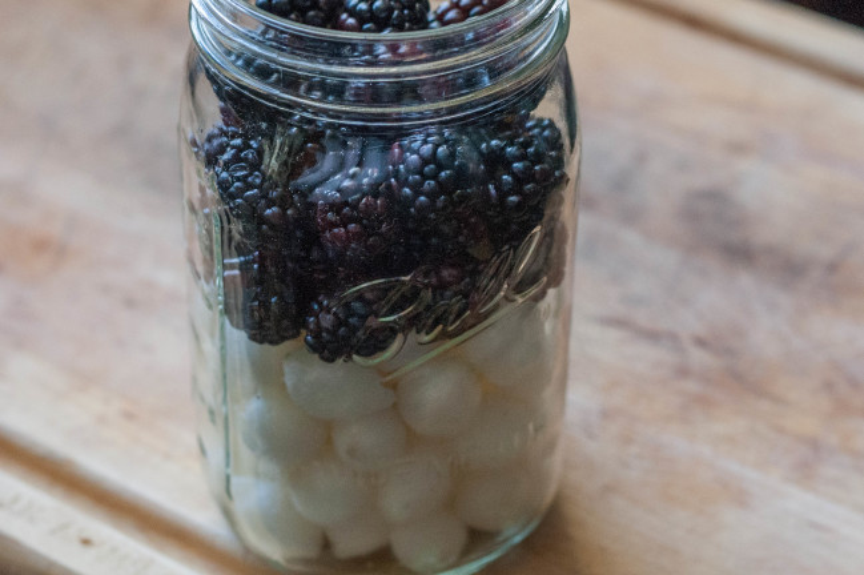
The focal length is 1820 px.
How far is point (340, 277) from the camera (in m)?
0.429
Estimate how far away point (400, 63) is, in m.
0.415
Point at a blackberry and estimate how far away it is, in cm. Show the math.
Location: (352, 205)
Edge pixels: (338, 133), (364, 273)
Apparent span = √((364 − 338)² + (273 − 133)²) = 142 px
Physical span ≈ 3.3 cm
Distance from the camera = focal length × physical span ÷ apparent span = 1820 × 3.3 ÷ 142 = 42.3 cm
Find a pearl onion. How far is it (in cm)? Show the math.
Location: (334, 387)
Edge pixels: (285, 374), (392, 403)
Apparent span = √((392 − 285)² + (403 − 374)²) = 111 px
Physical span ≈ 2.7 cm
Distance from the camera = focal length × physical span ÷ apparent span = 1820 × 2.7 ÷ 111 = 44.3 cm
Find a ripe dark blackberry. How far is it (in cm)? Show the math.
Location: (438, 191)
Edge pixels: (425, 131), (454, 253)
Apparent span = √((454 − 425)² + (253 − 131)²) = 125 px
Physical span ≈ 2.9 cm
Distance from the camera = focal length × physical span ÷ apparent span = 1820 × 2.9 ÷ 125 = 42.2 cm
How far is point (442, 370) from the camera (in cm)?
44.5
